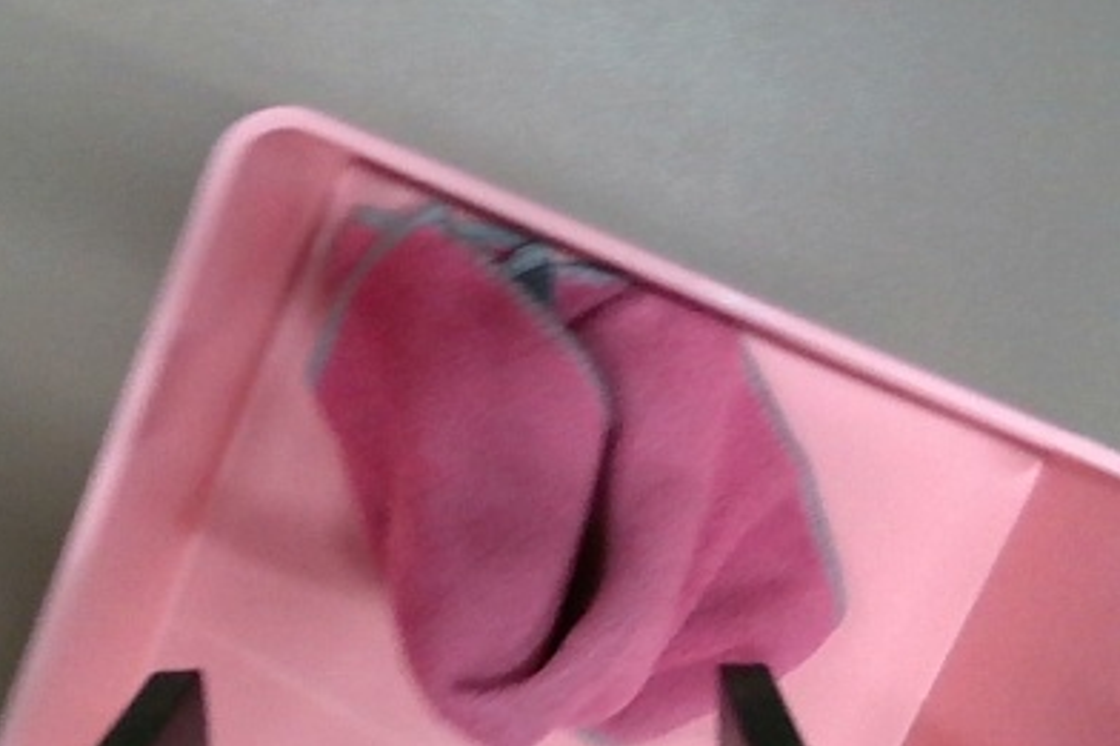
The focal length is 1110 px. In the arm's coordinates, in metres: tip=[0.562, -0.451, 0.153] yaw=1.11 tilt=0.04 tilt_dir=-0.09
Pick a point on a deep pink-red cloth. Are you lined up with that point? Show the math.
Deep pink-red cloth: at (584, 493)
Spot straight below the gripper: (480, 507)
Offset right in the image ≈ 0.024 m
Offset up in the image ≈ -0.001 m
Image right, in the arm's axes = (cos(yaw), sin(yaw)) = (cos(1.11), sin(1.11)) = (0.445, 0.896)
Image up, in the arm's axes = (-sin(yaw), cos(yaw)) = (-0.896, 0.445)
Move = offset right × image right + offset up × image up = 0.024 × (0.445, 0.896) + (-0.001) × (-0.896, 0.445) = (0.012, 0.021) m
Target = tip + move = (0.562, -0.451) + (0.012, 0.021) = (0.574, -0.430) m
Length of the move = √(0.012² + 0.021²) = 0.024 m
Lined up (within 0.02 m)? 0.024 ≥ 0.02, so no
